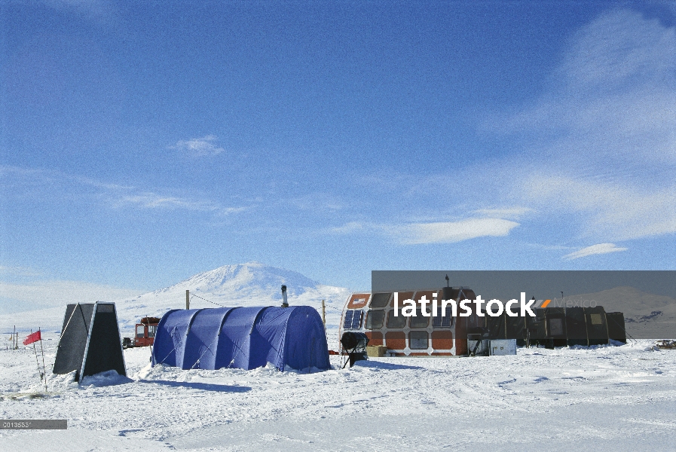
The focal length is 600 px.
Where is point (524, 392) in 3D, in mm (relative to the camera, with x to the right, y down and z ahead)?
(4677, 4175, 14984)

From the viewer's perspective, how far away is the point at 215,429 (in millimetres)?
9938

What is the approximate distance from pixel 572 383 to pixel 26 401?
46.7 feet

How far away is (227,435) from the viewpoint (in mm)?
9406

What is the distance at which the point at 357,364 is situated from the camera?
907 inches

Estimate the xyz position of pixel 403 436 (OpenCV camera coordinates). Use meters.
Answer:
(1.01, 3.23, 9.15)

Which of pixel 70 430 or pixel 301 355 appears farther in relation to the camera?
pixel 301 355

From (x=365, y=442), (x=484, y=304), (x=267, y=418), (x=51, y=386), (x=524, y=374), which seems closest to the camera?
(x=365, y=442)

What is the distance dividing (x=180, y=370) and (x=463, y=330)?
53.1ft

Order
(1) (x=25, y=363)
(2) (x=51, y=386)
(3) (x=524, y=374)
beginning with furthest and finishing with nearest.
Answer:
(1) (x=25, y=363) → (3) (x=524, y=374) → (2) (x=51, y=386)

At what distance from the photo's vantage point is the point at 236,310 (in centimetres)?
2278

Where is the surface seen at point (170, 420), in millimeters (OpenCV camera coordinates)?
(-2994, 3486, 10672)

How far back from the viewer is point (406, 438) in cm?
896

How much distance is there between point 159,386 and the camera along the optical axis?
54.0 feet

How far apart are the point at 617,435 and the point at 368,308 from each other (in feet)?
85.2

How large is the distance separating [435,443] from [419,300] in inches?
974

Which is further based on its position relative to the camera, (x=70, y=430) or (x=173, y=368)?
(x=173, y=368)

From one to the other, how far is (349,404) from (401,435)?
3.64m

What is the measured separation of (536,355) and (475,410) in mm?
18034

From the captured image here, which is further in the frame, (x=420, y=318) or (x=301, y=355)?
(x=420, y=318)

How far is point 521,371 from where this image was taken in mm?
20688

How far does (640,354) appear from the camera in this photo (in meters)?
29.6

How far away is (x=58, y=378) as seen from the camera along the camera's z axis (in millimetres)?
16469
